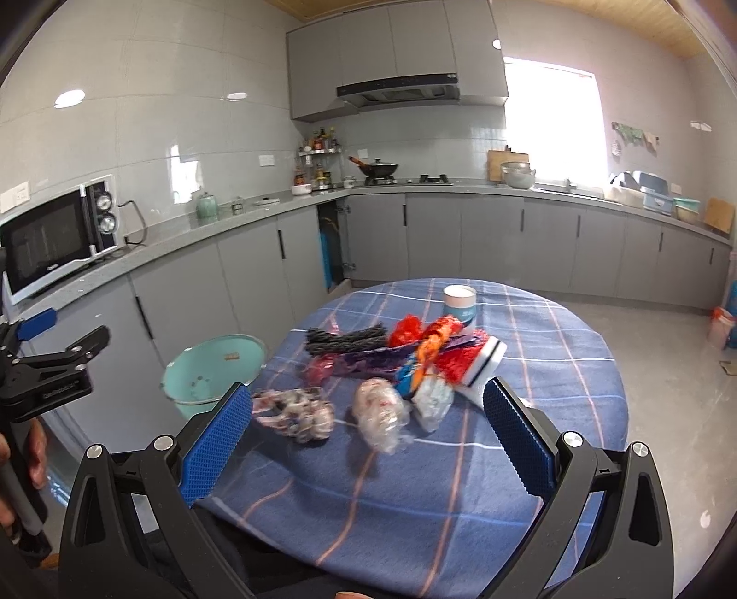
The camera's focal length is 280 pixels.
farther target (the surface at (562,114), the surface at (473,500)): the surface at (562,114)
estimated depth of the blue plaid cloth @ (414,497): 22 cm
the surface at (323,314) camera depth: 59 cm
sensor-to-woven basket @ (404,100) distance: woven basket not found
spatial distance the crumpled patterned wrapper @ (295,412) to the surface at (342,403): 8 cm
